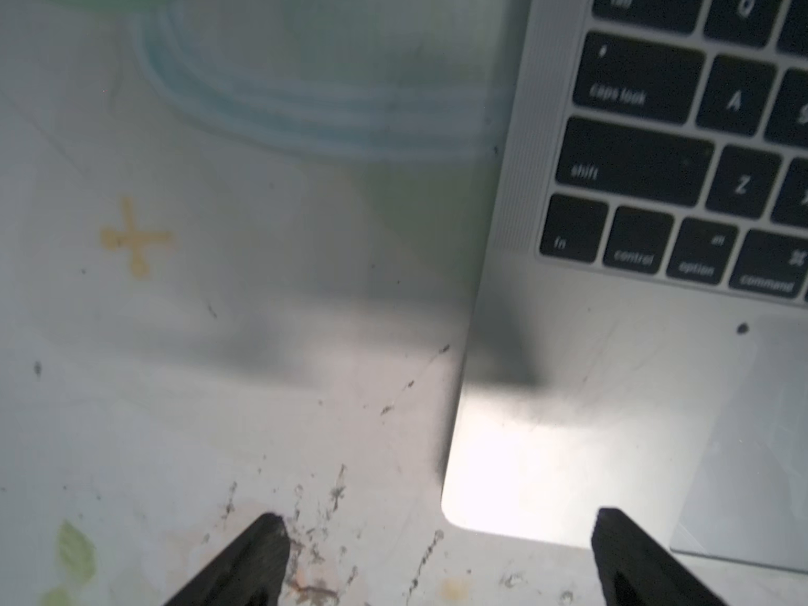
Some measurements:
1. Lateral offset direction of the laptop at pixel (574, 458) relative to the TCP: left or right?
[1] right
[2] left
[1]
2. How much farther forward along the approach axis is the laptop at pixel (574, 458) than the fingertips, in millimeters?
26 millimeters.
